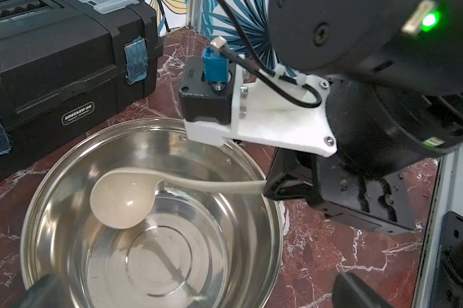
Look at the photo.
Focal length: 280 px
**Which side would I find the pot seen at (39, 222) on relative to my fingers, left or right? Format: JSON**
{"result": "left"}

